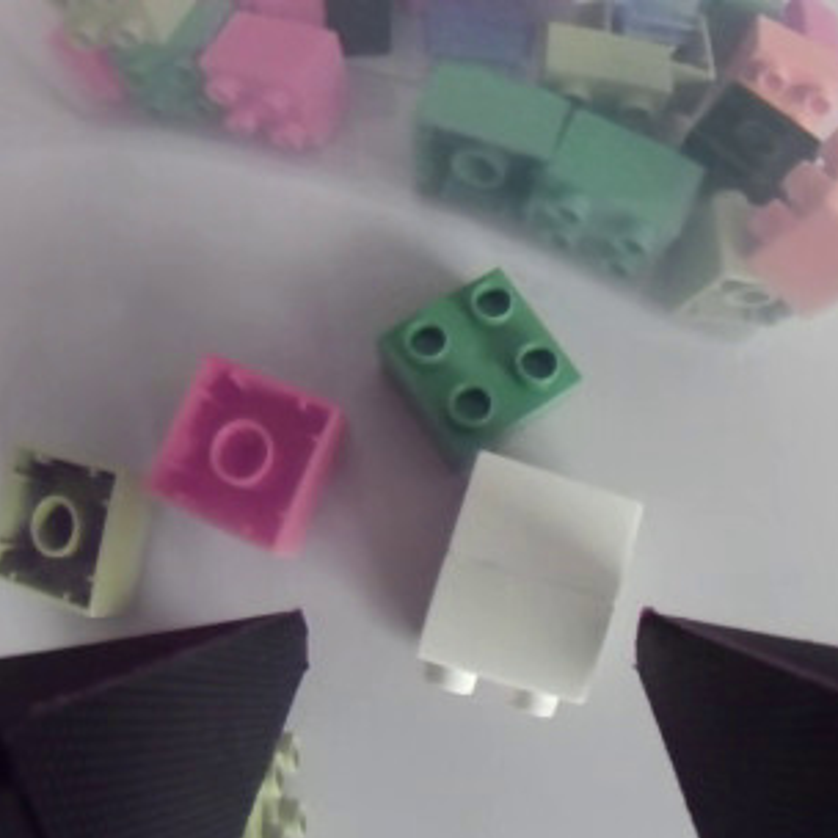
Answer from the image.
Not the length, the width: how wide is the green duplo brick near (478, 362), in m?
0.032 m
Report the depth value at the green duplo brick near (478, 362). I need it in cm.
12.7 cm
